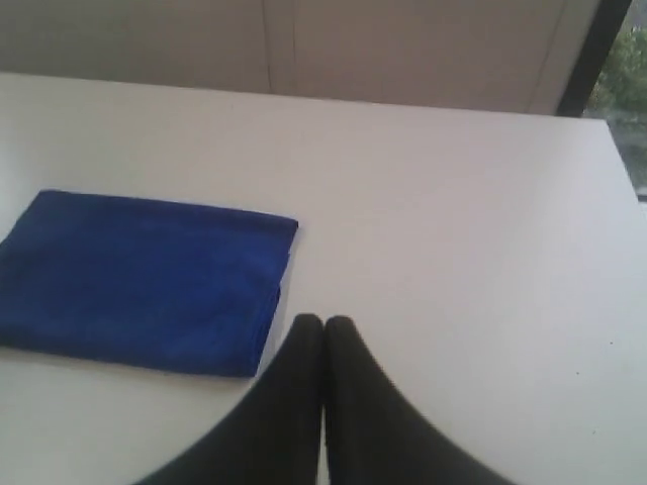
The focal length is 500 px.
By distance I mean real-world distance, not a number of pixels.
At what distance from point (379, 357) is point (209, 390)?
0.477 feet

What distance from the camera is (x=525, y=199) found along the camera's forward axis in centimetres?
56.4

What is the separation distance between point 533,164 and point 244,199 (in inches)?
13.69

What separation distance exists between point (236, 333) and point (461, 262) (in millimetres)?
234

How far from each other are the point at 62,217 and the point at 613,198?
60.3 centimetres

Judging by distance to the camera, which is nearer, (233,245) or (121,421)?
(121,421)

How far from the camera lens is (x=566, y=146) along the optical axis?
0.627 meters

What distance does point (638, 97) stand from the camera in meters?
2.007

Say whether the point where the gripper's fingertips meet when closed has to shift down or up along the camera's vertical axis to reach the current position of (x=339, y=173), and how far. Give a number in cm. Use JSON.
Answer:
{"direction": "up", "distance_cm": 9.1}

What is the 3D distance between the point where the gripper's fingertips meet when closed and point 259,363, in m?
0.328

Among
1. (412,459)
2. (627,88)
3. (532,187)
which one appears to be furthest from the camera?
(627,88)

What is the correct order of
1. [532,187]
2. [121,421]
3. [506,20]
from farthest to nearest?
[506,20], [532,187], [121,421]

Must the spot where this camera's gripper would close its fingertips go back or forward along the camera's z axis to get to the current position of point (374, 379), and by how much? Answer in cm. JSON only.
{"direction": "back", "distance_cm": 3.3}

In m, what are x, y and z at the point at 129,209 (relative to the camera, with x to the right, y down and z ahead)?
(-0.207, -0.014, 0.539)

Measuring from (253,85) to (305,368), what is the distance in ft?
3.291

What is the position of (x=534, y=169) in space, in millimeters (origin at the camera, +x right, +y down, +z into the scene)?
(253, -64, 598)

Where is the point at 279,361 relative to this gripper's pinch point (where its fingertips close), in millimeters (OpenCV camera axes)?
(-7, -6, -27)

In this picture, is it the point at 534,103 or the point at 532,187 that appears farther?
the point at 534,103

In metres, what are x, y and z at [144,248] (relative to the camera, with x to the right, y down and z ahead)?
(-0.180, 0.026, 0.504)

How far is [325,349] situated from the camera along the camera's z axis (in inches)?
3.84

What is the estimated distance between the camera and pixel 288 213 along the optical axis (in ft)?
1.806

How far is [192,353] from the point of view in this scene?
1.378 ft

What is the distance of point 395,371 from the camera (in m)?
0.423

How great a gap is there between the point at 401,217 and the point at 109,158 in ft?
1.189

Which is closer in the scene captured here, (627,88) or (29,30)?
(29,30)

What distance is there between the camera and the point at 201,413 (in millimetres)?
400

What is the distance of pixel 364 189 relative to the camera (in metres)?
0.577
